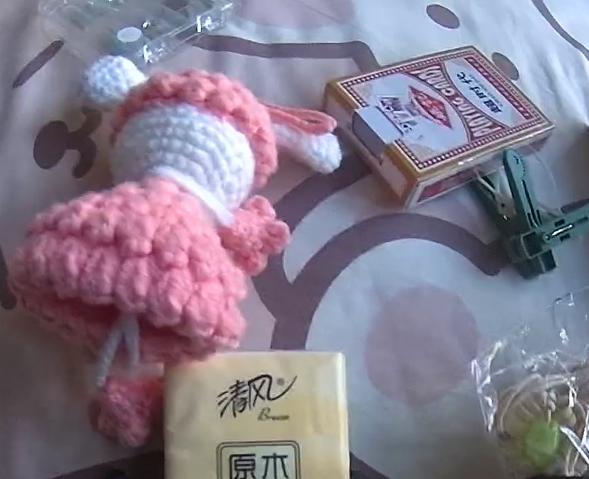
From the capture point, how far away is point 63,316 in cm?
12.7

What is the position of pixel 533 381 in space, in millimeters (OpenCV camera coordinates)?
(79, 42, 152)

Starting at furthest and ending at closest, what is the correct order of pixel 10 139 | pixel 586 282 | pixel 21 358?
pixel 586 282
pixel 10 139
pixel 21 358

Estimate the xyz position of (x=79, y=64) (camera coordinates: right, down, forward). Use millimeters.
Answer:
(-92, -83, 212)

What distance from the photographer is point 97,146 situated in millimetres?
195

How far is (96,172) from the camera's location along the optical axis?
189 mm

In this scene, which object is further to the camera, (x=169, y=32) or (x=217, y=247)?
(x=169, y=32)

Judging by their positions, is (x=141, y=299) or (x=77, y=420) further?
(x=77, y=420)

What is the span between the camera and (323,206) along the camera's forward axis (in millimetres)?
200

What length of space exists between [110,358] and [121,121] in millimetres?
75

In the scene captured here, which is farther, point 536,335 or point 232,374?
point 536,335

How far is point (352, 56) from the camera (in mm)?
240

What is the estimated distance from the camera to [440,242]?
8.02 inches

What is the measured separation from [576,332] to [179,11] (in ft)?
0.717

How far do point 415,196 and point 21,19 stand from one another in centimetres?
20.6

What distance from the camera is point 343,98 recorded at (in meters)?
0.205

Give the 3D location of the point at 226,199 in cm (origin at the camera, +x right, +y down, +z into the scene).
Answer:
(-1.9, -1.2, 15.1)

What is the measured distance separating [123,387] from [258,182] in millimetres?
76

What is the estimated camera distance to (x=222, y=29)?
0.767 feet

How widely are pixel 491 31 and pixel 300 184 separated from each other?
6.88 inches

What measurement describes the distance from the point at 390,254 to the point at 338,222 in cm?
2.3

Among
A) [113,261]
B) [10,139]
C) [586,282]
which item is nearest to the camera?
[113,261]

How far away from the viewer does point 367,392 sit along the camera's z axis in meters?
0.172
